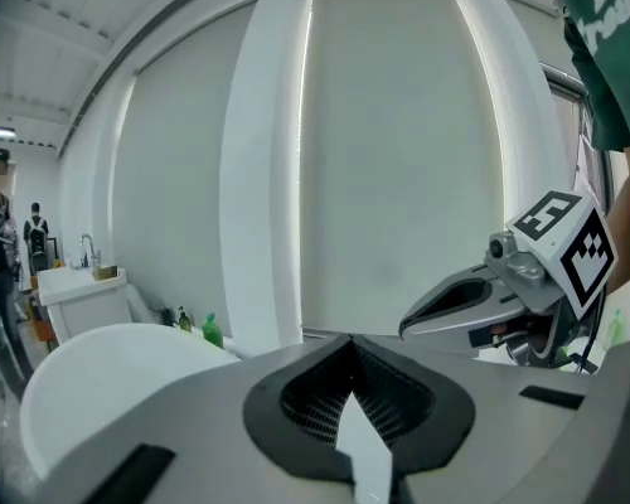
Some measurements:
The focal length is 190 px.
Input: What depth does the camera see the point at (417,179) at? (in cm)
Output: 53.5cm
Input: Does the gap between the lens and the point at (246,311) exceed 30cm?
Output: yep
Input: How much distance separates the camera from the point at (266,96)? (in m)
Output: 0.512m
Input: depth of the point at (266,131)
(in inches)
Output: 20.7in
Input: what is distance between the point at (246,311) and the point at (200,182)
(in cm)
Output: 64.7cm
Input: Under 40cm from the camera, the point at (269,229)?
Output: nope
